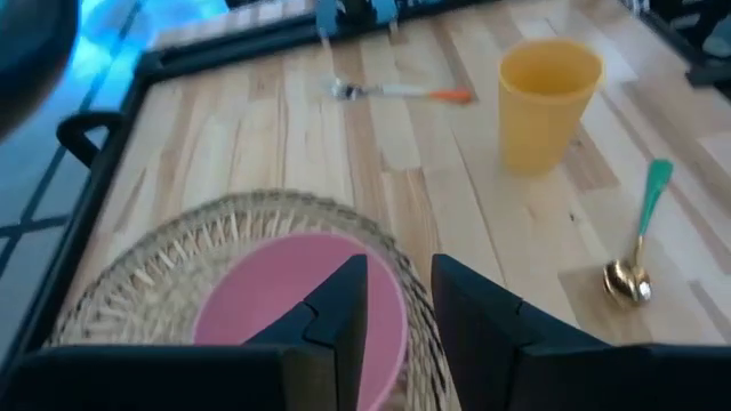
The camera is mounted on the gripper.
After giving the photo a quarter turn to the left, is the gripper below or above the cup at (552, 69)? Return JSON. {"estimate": "below"}
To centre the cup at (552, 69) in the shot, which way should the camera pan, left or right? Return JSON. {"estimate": "right"}
